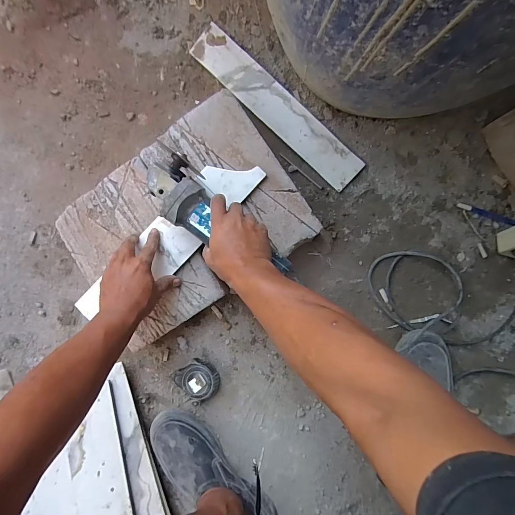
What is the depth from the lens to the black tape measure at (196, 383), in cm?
61.6
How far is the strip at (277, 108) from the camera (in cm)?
62.0
